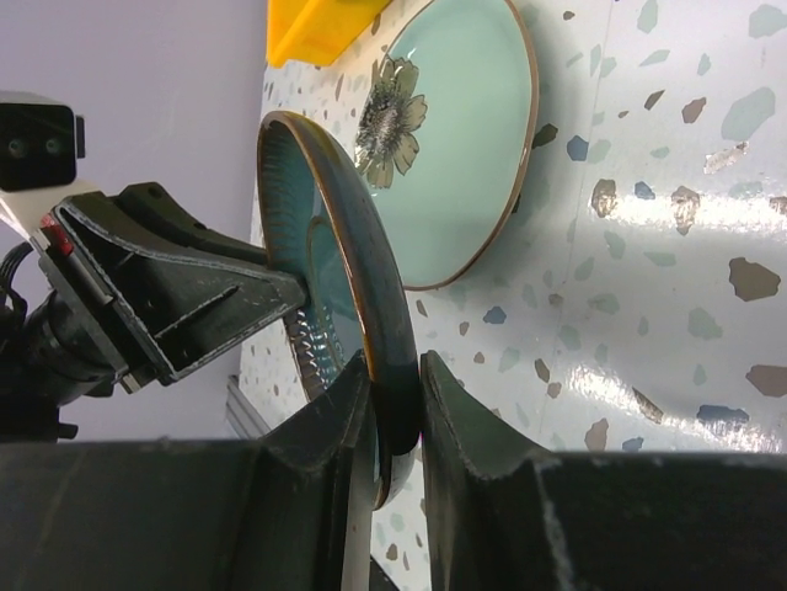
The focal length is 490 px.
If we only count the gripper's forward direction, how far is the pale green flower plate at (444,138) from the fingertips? 22.7 cm.
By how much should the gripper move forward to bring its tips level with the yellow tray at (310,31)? 38.8 cm.
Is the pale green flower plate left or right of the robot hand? Right.
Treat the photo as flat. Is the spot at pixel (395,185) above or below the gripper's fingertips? Above.
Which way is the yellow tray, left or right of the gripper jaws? Left.
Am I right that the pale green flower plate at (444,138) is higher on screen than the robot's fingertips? Yes.
